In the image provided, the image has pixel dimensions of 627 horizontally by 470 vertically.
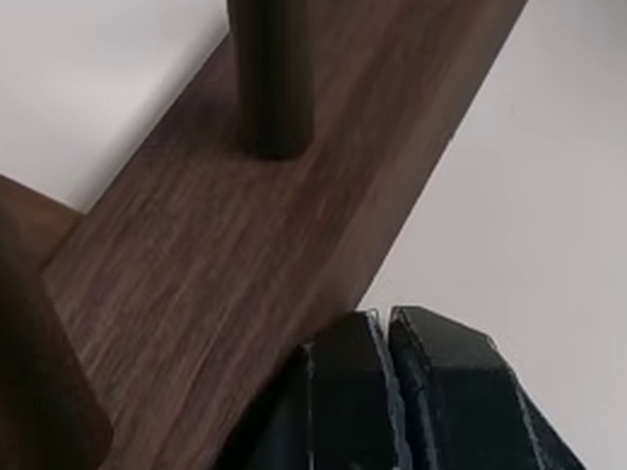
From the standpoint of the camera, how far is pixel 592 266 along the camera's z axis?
0.382 feet

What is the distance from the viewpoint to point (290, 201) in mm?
100

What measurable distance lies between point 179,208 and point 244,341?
0.018 m

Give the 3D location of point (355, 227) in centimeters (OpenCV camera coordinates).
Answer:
(0.4, -0.1, 9.9)

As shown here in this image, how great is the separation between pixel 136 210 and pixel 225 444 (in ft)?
0.095

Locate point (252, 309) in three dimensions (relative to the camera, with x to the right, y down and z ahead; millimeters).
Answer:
(-6, 7, 91)

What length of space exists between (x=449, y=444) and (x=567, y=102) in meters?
0.076

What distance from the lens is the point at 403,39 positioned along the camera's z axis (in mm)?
115

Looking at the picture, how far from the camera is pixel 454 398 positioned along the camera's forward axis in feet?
0.239

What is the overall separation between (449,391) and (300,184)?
0.035 metres

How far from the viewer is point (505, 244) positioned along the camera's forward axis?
0.387 feet

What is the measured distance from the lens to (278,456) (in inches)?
2.78

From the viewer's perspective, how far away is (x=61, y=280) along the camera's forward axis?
0.310 feet

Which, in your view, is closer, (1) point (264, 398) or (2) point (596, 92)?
(1) point (264, 398)

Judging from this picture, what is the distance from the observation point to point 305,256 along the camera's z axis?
0.095m

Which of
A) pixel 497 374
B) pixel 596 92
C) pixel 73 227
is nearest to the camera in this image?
pixel 497 374

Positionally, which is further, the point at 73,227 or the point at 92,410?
the point at 73,227

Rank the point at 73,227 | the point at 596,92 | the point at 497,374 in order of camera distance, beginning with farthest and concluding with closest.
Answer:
the point at 596,92 → the point at 73,227 → the point at 497,374

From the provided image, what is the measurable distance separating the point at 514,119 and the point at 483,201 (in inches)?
0.60

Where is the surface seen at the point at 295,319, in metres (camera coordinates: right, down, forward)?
(-0.002, 0.008, 0.091)

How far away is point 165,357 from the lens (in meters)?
0.088

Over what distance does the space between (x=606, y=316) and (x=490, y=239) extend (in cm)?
1.7

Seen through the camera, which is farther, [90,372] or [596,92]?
[596,92]
